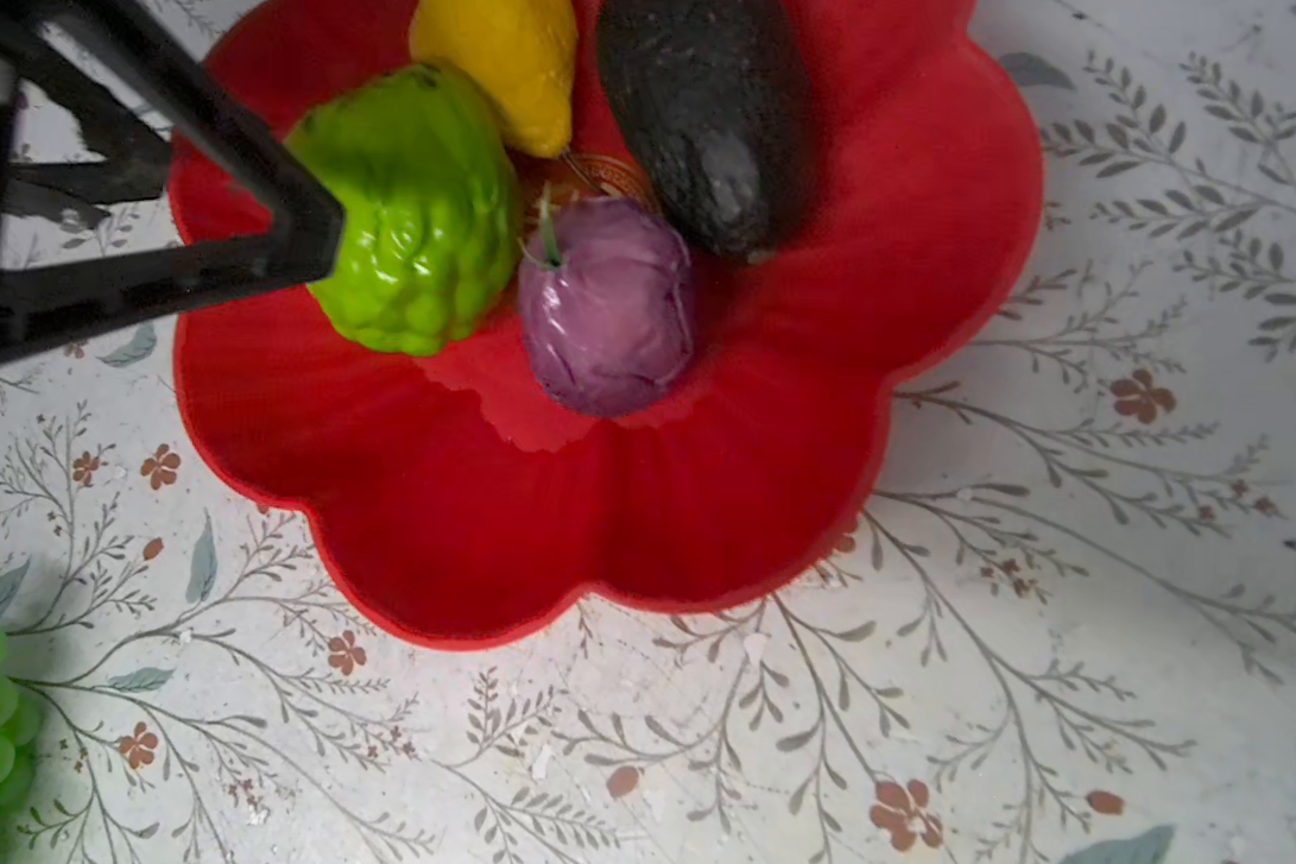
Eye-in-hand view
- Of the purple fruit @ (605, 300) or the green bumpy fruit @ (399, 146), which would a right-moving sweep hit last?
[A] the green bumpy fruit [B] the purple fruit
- [B]
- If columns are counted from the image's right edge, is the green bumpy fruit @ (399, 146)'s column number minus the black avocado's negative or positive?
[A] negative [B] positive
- [B]
